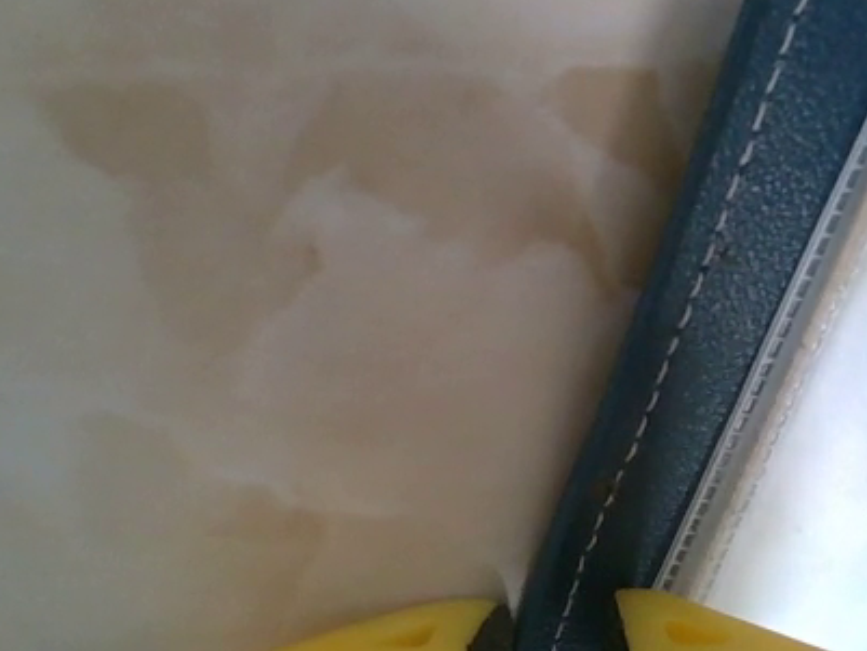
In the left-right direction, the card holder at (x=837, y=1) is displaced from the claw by 24mm right.
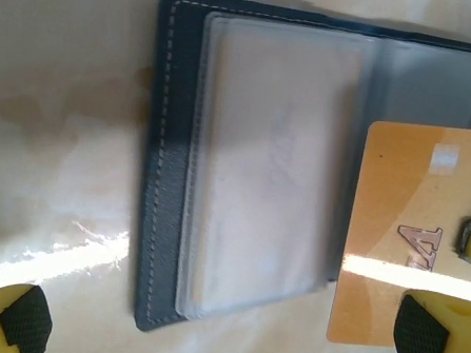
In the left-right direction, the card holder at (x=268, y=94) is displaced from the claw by 14mm right.
